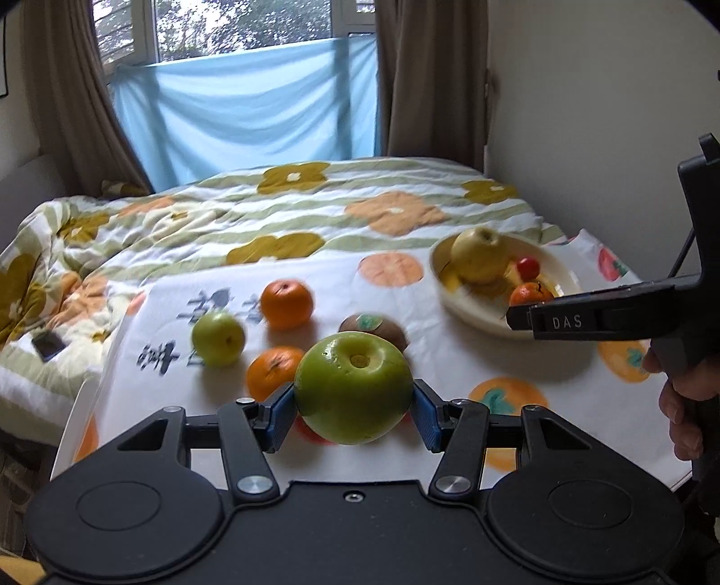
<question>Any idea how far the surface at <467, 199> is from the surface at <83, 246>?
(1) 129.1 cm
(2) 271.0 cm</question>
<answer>(1)</answer>
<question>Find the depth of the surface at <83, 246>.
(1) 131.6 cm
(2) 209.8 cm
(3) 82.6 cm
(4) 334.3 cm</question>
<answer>(3)</answer>
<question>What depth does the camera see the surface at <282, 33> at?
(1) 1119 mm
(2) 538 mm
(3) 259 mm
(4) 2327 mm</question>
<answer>(1)</answer>
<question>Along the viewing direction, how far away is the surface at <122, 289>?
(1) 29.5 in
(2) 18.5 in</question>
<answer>(1)</answer>
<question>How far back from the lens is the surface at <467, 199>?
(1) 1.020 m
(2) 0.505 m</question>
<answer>(1)</answer>
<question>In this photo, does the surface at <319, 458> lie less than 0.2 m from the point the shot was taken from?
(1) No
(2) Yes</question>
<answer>(1)</answer>
